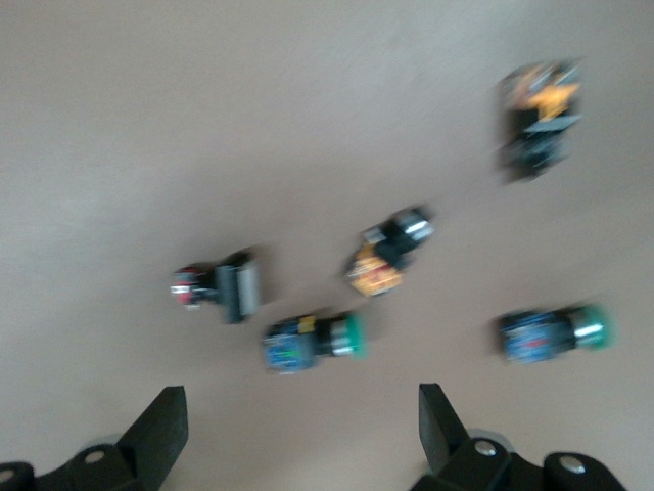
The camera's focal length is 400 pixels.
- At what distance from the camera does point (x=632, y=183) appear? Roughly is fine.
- 31 cm.
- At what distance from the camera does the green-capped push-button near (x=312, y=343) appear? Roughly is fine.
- 31 cm.
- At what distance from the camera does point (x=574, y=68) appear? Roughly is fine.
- 29 cm.
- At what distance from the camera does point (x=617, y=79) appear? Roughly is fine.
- 29 cm.
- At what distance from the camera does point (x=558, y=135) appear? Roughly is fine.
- 27 cm.
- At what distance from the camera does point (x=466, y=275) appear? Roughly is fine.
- 33 cm.
